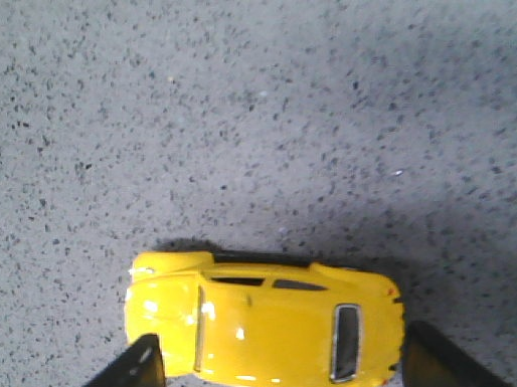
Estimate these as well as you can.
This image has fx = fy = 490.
The along-axis distance from the fingertips to the yellow beetle at <252, 324> works out to 0.05 m.
